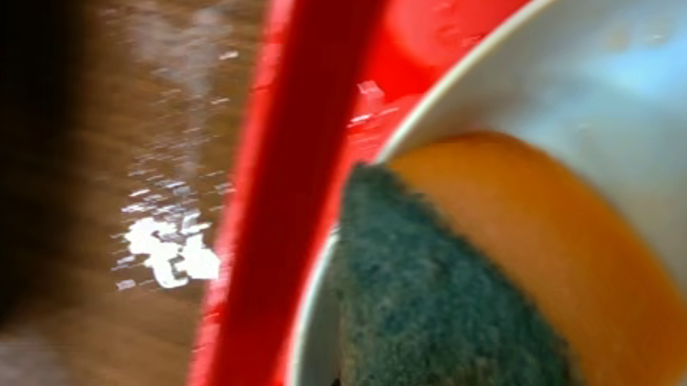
In the depth comparison of point <645, 319> and point <140, 288>, the closer one is point <645, 319>.
Point <563, 159> sits 9 cm from the camera.
The distance from the camera to point <117, 243> is 12 cm.
Looking at point <609, 268> and point <181, 349>, the one further back is point <181, 349>.
From the lens, point <482, 55> is about 8 cm away.
The vector from point <482, 55> to point <181, 349> has a length of 10 cm.
